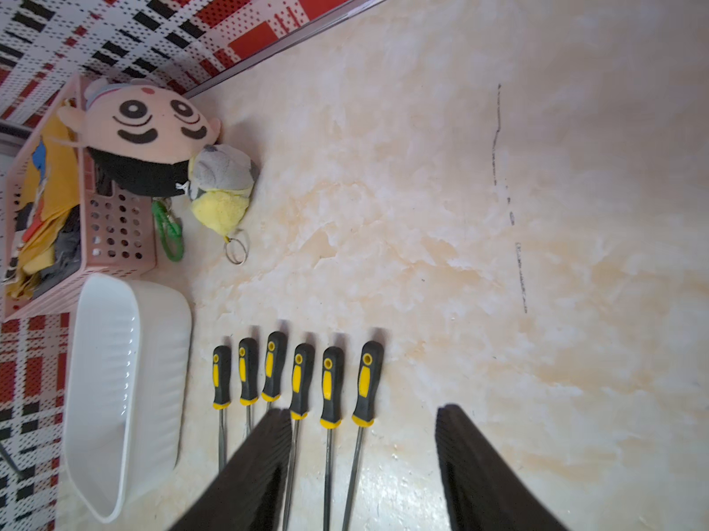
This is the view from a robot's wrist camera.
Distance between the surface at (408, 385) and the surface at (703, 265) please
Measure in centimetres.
18.1
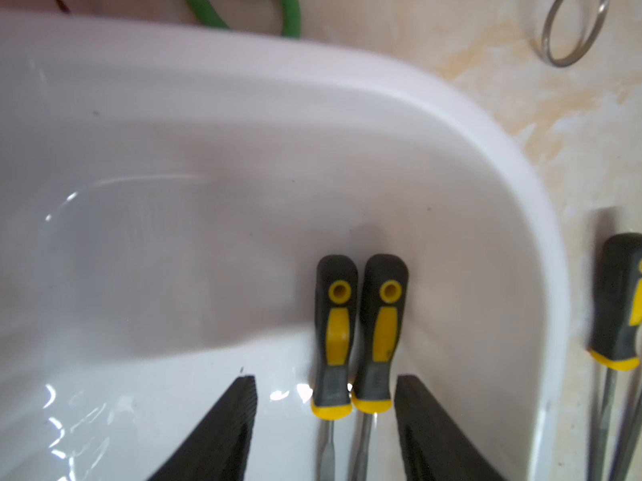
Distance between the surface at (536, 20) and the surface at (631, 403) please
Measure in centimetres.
18.9
